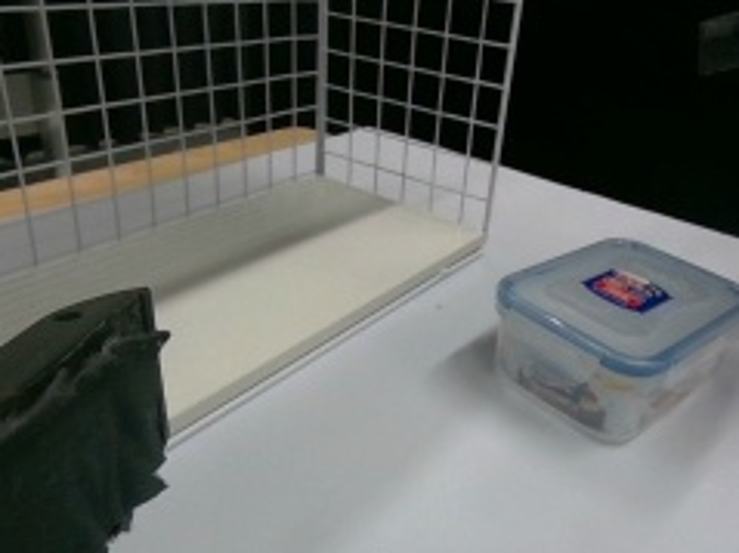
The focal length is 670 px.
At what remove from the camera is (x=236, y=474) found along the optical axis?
0.274 metres

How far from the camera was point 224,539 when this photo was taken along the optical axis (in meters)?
0.245

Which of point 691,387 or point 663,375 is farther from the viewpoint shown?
point 691,387

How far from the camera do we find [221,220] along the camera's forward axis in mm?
458

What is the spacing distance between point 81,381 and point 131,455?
15mm

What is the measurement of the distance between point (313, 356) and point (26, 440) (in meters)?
0.276

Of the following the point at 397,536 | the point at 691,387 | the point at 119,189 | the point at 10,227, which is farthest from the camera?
the point at 119,189

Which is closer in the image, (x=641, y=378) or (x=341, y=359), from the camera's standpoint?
(x=641, y=378)

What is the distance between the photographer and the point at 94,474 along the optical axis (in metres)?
0.083

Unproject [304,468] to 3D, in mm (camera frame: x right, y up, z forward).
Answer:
(-26, -79, 278)

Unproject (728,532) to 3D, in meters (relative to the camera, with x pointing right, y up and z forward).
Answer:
(0.144, -0.103, 0.255)

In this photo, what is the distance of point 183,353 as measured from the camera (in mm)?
321

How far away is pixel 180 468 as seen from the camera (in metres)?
0.275

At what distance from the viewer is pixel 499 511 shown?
0.261 m

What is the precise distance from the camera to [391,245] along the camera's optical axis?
17.34 inches

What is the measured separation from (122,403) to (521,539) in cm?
20.2

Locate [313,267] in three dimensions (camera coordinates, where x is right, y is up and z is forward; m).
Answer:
(-0.032, 0.005, 0.407)

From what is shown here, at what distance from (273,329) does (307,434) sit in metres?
0.068

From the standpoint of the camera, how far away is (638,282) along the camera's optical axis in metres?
0.330

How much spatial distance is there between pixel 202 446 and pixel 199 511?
0.036 meters

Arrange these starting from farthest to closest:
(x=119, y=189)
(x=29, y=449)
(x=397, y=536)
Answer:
(x=119, y=189)
(x=397, y=536)
(x=29, y=449)

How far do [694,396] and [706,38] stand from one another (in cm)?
17.9

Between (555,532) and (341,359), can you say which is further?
(341,359)
